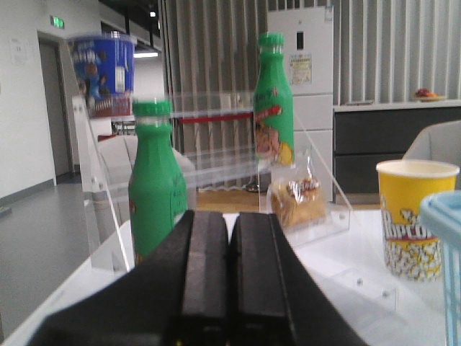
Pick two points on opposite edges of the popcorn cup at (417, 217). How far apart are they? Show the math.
Actual size ≈ 20.0 cm
Opposite edges: (417, 160), (417, 280)
Size in the image = 280 − 160 = 120 px
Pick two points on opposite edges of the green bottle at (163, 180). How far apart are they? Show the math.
Actual size ≈ 5.9 cm
Opposite edges: (129, 182), (184, 179)
Size in the image = √((184 − 129)² + (182 − 179)²) = 55 px
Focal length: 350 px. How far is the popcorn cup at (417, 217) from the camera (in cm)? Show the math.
Depth = focal length × actual size / size in the image = 350 × 20.0 / 120 = 58.3 cm
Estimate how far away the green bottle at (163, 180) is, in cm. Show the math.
Depth = focal length × actual size / size in the image = 350 × 5.9 / 55 = 37.5 cm
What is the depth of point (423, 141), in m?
1.540
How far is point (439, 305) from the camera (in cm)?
50.1
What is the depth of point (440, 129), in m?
1.530
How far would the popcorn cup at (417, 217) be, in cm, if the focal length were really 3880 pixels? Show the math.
Depth = focal length × actual size / size in the image = 3880 × 20.0 / 120 = 646.7 cm
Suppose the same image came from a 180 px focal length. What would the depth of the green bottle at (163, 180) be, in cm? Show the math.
Depth = focal length × actual size / size in the image = 180 × 5.9 / 55 = 19.3 cm
